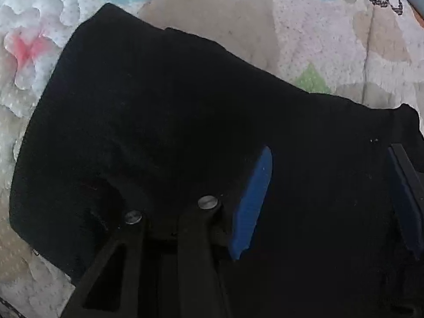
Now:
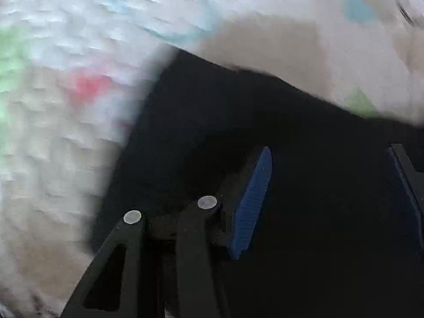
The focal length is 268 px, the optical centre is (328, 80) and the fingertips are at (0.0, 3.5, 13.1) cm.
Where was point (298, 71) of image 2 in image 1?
[246, 42]
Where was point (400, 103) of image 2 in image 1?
[354, 83]
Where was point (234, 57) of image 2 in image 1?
[176, 21]
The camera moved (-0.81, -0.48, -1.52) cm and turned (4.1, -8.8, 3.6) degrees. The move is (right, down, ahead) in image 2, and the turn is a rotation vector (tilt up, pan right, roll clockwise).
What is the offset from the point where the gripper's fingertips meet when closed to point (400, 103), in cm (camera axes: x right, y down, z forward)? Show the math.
In image 1: (354, 83)
Lens distortion: small
Without the rotation = (354, 83) rotated by (-4.1, 8.8, -3.6) degrees = (397, 100)
Shift in x = 397 - 400 = -3 px, too small to triangulate
Estimated depth: about 28.0 cm
Right of the camera: about 7.7 cm
Down from the camera: about 2.5 cm
Offset = (right, down, depth) - fingertips = (7.7, 2.5, 28.0) - (0.0, 3.5, 13.1) = (7.7, -1.0, 14.9) cm
If I closed now, would that point be between the fingertips? no
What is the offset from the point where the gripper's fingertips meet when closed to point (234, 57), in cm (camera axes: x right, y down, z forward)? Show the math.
In image 1: (176, 21)
Lens distortion: too large to triangulate
Estimated depth: about 19.2 cm
Right of the camera: about -7.1 cm
Down from the camera: about -1.7 cm
Offset = (right, down, depth) - fingertips = (-7.1, -1.7, 19.2) - (0.0, 3.5, 13.1) = (-7.1, -5.2, 6.1) cm
If I closed now, would that point be between the fingertips? no
